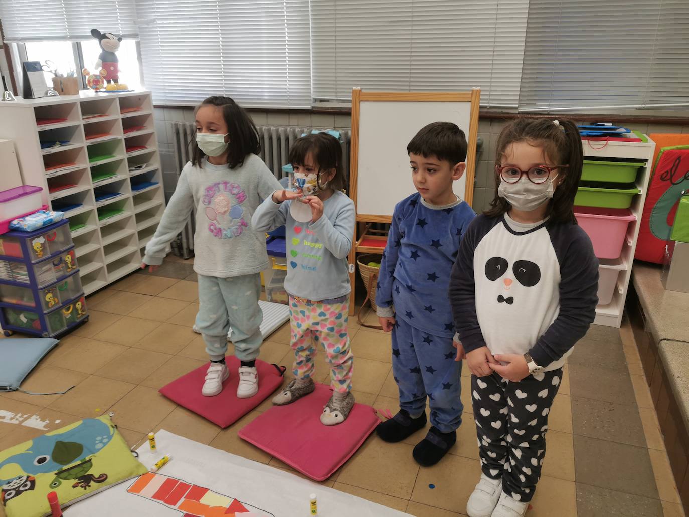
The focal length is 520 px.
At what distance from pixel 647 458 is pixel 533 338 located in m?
1.01

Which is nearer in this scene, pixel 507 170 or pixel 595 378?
pixel 507 170

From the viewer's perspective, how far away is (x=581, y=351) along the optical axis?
267 cm

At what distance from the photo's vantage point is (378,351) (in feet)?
8.78

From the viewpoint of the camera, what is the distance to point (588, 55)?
9.54 feet

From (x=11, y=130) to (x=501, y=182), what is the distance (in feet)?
8.87

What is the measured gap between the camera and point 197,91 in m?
3.73

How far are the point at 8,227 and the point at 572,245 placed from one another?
2.62 metres

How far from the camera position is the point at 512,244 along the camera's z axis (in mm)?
1354

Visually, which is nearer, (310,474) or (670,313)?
(310,474)

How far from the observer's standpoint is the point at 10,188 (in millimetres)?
2822

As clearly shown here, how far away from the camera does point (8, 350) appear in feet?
8.55

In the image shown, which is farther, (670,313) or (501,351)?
(670,313)

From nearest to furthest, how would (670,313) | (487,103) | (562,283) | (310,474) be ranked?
(562,283), (310,474), (670,313), (487,103)

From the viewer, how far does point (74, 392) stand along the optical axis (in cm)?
234

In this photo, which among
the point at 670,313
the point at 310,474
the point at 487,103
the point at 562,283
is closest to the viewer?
the point at 562,283

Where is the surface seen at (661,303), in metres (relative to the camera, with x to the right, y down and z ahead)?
(1.53, 0.22, 2.52)

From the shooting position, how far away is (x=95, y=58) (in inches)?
159

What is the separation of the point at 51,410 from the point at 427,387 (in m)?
1.59

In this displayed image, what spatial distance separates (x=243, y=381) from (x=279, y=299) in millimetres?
976

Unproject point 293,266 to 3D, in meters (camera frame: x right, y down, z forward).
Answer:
(-0.19, 0.03, 1.98)

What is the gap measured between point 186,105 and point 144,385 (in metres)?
2.17

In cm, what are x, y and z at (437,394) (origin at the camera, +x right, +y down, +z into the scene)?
(32, 47, 182)
